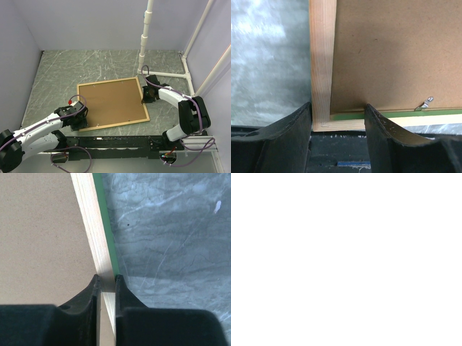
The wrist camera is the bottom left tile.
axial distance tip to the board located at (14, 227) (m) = 0.042
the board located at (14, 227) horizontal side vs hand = left
